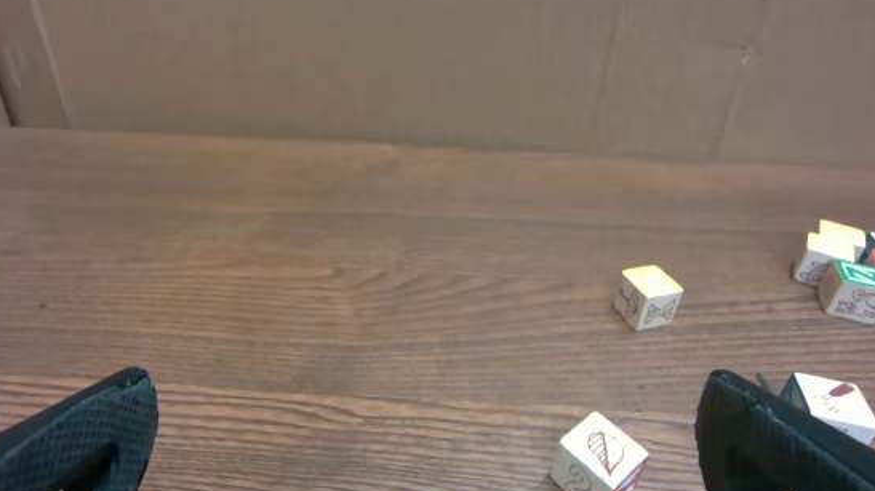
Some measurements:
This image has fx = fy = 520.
How wide is the cream wooden hammer cube seen at (647,299), so I know how far to open the claw? (Unit: cm)
4.7 cm
Looking at this photo, what's the depth of the cream wooden hammer cube seen at (647,299)? (Unit: cm)
33.9 cm
Distance of the cream wooden hammer cube seen at (647,299) relative to the green-edged block seen at (867,275)? (Unit: cm)
16.8 cm
